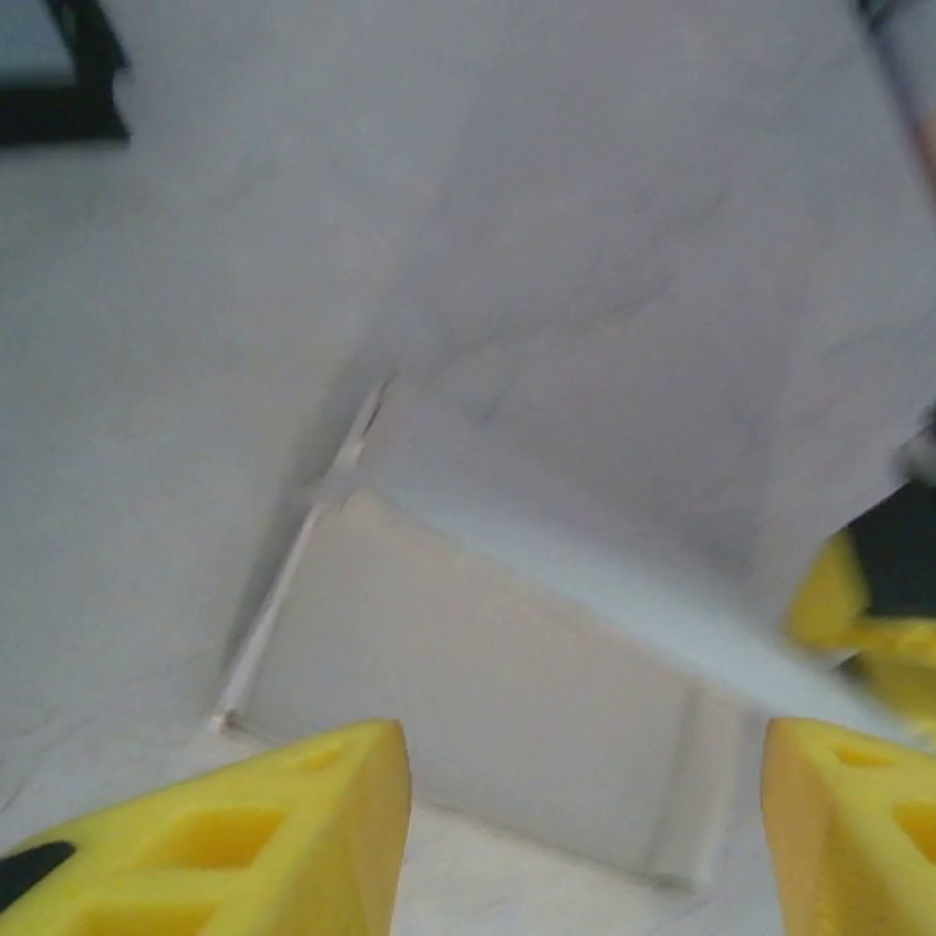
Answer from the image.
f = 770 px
The dark board at pixel (x=34, y=78) sideways from the fingers: how far? -> Maybe 7in left.
How far are the tips of the gripper jaws from the white paper box at pixel (x=496, y=685)? -> 9in from the fingertips.
what's the forward distance to the dark board at pixel (x=34, y=78) from the fingertips along the gripper's axis -> About 9in, forward only.
In the gripper's camera frame: up or down to point at the dark board at pixel (x=34, y=78)? -> Camera frame says up.
